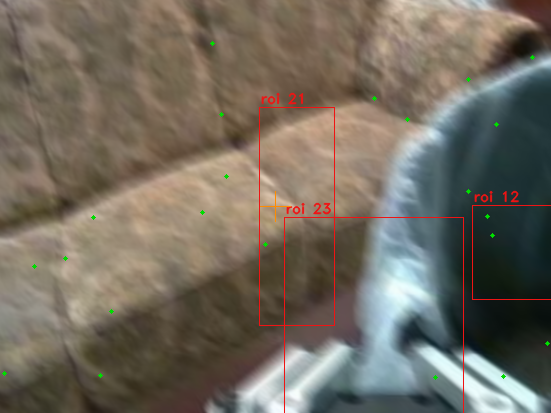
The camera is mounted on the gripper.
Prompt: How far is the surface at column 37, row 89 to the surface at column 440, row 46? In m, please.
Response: 1.3

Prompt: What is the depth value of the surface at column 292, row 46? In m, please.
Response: 1.8

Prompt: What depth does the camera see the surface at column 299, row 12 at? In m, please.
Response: 1.8

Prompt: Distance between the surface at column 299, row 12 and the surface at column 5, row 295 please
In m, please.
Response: 1.1

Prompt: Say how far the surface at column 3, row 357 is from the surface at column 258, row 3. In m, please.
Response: 1.1

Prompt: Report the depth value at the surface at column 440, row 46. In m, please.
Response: 1.5

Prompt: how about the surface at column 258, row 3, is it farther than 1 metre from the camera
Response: yes

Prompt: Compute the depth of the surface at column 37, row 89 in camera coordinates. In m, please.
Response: 1.6

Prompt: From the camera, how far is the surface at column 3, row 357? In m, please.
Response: 1.1

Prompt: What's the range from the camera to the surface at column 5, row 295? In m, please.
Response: 1.3

